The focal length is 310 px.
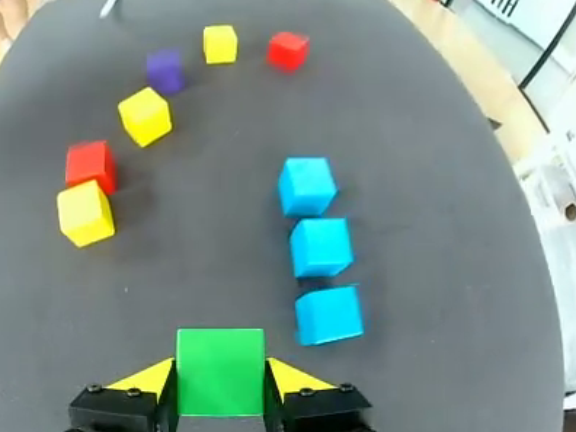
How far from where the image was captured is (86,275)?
173mm

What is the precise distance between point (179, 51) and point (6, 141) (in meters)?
0.208

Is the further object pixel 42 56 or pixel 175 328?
pixel 42 56

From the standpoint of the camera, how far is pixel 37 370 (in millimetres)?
134

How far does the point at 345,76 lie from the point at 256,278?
9.85 inches

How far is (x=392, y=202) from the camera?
254mm

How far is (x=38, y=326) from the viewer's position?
14.8 cm

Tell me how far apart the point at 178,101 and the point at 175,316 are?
7.48 inches

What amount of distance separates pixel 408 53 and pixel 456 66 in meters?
2.321

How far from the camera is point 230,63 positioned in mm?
293

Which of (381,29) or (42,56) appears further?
(381,29)

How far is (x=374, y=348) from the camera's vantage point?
7.74 inches

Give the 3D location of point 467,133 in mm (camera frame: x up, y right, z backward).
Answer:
(110, 234, -338)

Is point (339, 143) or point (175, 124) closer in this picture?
point (175, 124)

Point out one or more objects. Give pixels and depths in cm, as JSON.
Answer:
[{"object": "small green cube", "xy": [220, 368], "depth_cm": 9.8}]

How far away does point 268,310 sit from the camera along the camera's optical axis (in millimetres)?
192

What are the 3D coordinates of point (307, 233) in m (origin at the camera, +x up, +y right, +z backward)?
(-0.011, 0.012, -0.189)

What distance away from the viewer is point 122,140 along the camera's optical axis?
226mm
